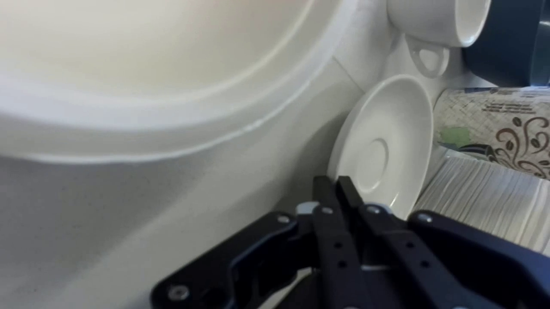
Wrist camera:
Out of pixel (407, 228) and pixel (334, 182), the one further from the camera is pixel (334, 182).
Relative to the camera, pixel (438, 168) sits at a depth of 0.35 m.
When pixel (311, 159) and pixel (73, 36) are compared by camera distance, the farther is pixel (311, 159).
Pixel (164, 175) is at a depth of 0.13 m.
